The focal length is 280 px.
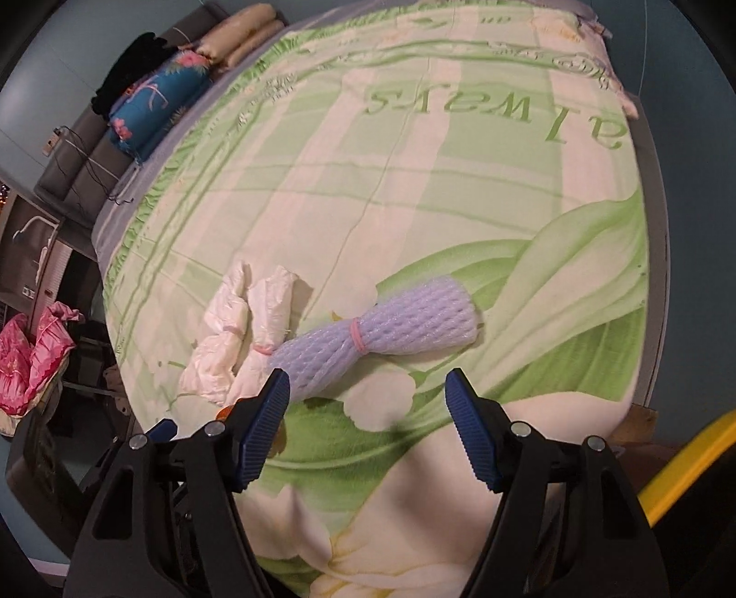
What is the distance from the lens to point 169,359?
306 millimetres

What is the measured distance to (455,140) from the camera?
24.5 centimetres

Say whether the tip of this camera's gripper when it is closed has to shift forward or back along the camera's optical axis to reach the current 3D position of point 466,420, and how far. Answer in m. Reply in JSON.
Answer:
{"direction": "back", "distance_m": 0.033}

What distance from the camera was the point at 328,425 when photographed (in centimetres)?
19.6

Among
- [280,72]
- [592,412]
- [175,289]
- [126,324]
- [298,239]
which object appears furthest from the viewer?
[280,72]

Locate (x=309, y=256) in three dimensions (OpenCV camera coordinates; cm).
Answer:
(-5.6, -4.1, 26.9)

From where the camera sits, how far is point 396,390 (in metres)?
0.19

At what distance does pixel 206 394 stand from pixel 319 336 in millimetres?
148

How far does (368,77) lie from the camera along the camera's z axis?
1.147 feet

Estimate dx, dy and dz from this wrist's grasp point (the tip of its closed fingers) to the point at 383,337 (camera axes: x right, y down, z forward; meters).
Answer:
(0.009, -0.013, 0.046)

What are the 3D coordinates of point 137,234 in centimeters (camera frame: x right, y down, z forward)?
(-62.7, -17.5, 56.7)

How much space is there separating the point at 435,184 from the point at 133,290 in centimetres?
59.6

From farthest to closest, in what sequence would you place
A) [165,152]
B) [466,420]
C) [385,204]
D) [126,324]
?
1. [165,152]
2. [126,324]
3. [385,204]
4. [466,420]

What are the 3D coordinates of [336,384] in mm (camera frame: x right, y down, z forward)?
(-23, 64, 205)

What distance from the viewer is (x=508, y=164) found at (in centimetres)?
21.4

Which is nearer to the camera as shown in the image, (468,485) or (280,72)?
(468,485)

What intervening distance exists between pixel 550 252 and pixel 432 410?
0.14 meters

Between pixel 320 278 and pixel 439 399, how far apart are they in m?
0.15

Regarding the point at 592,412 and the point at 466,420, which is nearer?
the point at 466,420

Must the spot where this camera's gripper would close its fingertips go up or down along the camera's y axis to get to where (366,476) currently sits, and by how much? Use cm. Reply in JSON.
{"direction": "down", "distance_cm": 8.9}

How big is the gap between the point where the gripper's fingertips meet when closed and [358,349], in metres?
0.05

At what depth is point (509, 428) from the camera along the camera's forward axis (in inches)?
3.05

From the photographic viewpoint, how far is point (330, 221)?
0.27 meters

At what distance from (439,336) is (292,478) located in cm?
16.2

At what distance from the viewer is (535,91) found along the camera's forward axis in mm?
225

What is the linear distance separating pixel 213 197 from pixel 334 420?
421 mm

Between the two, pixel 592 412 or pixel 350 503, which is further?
pixel 350 503
